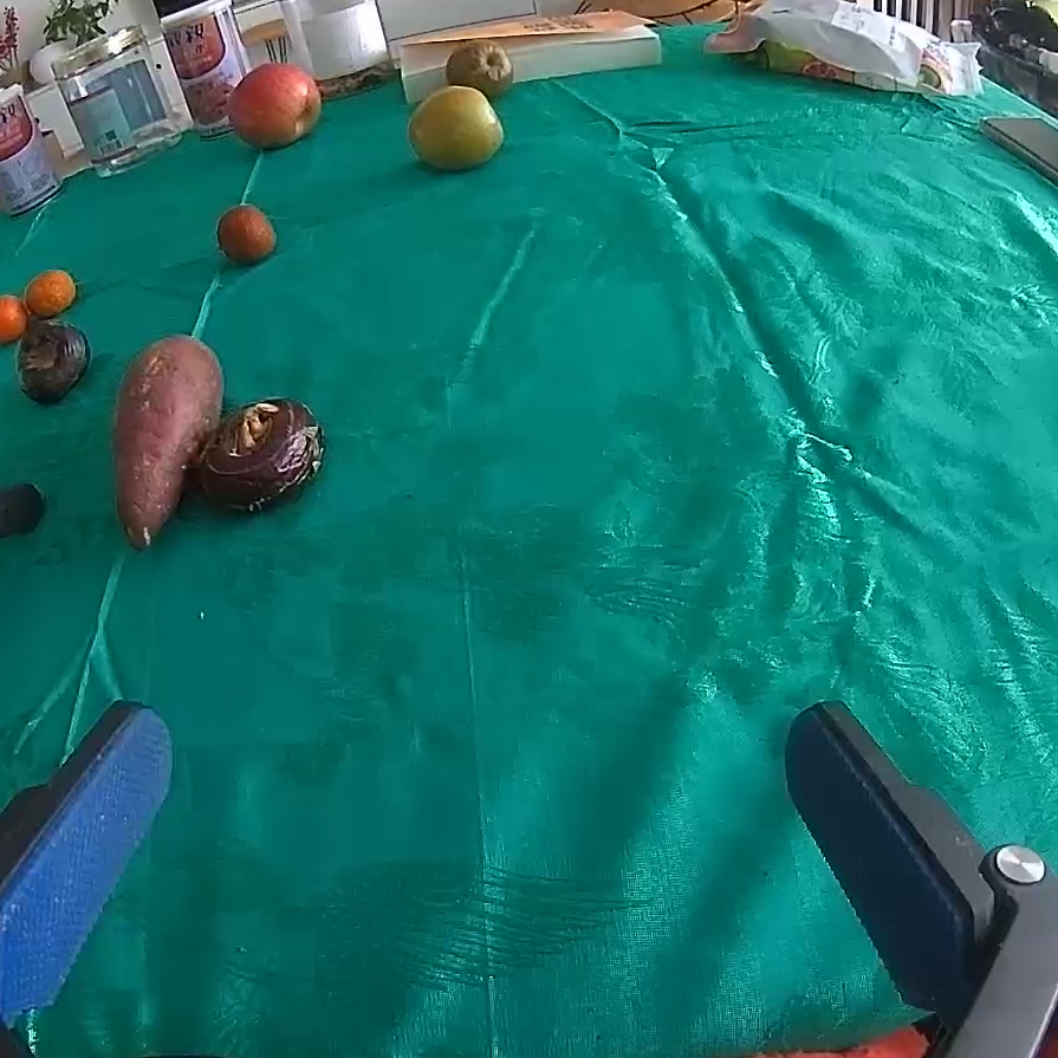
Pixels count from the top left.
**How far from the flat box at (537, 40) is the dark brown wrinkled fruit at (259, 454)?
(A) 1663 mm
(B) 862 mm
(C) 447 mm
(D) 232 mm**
C

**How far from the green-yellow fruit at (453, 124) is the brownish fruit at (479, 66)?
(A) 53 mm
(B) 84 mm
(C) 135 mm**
C

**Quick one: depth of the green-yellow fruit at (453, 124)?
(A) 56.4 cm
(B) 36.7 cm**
B

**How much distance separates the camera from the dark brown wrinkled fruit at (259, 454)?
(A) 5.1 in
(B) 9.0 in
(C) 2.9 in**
B

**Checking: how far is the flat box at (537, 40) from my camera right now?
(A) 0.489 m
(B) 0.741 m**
A

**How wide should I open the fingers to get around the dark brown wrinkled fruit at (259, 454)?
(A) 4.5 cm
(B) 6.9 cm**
A

